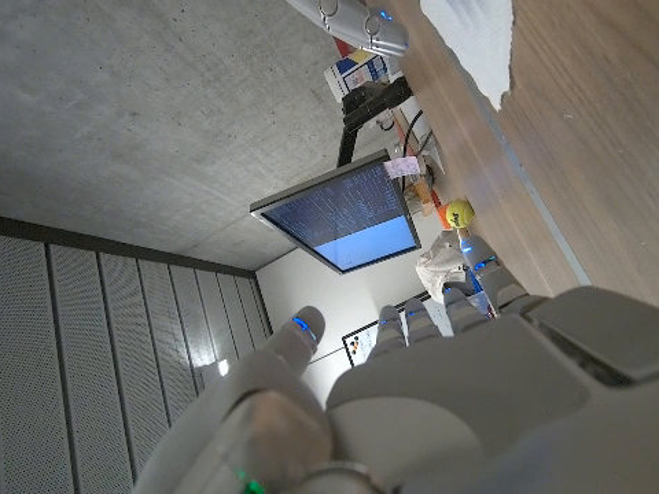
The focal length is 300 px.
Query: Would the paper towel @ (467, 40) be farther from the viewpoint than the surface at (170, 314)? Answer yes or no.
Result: no
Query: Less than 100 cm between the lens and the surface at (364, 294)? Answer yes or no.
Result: no
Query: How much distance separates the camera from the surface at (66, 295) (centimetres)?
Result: The depth is 144.6 cm.
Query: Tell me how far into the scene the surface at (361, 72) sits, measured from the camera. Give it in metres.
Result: Approximately 1.027 m.
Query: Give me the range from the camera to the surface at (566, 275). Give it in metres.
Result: That's 0.267 m.
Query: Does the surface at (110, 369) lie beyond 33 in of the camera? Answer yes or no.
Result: yes
